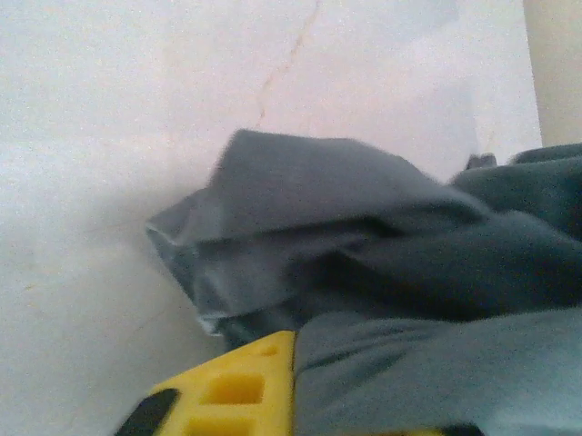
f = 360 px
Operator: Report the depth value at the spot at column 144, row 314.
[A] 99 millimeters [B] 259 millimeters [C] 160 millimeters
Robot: C
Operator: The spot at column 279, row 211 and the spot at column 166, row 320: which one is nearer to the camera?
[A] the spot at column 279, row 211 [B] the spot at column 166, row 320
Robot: A
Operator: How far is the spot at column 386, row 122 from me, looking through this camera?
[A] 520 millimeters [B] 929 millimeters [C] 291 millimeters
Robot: C
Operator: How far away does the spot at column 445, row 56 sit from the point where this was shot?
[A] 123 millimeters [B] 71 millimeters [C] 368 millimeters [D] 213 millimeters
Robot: C
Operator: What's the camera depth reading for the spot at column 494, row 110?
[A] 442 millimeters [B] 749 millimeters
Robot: A
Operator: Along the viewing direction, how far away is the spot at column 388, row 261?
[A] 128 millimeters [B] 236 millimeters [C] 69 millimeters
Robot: A
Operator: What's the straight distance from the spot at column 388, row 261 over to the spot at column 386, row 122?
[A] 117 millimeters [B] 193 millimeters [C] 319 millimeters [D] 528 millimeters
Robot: B
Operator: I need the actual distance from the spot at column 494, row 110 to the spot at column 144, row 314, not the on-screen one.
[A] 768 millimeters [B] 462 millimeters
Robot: B
